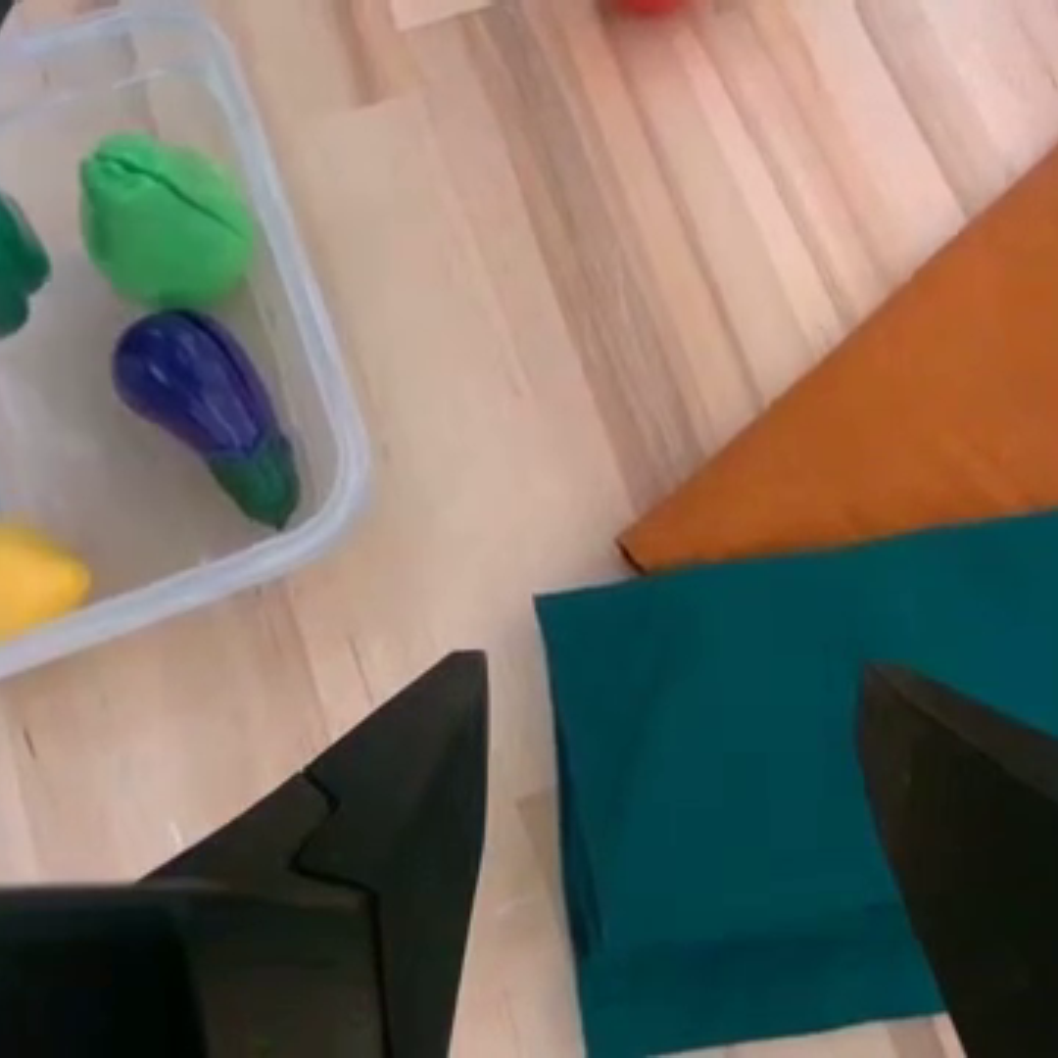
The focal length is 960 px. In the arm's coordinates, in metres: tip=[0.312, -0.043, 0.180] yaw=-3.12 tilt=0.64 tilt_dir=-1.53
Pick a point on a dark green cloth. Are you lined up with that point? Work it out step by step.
Dark green cloth: pixel (965, 624)
Going straight down, the gripper lands at: (622, 768)
Gap right in the image: about 0.102 m
Gap up in the image: about 0.041 m
Image right, in the arm's axes = (cos(yaw), sin(yaw)) = (cos(-3.12), sin(-3.12)) = (-1.000, -0.022)
Image up, in the arm's axes = (-sin(yaw), cos(yaw)) = (0.022, -1.000)
Move = gap right * image right + gap up * image up = 0.102 * (-1.000, -0.022) + 0.041 * (0.022, -1.000) = (-0.101, -0.043) m
New position = tip + move = (0.312, -0.043) + (-0.101, -0.043) = (0.211, -0.086) m
Distance to move = sqrt((-0.101)^2 + (-0.043)^2) = 0.110 m
Lined up (within 0.02 m)? 0.110 >= 0.02, so no
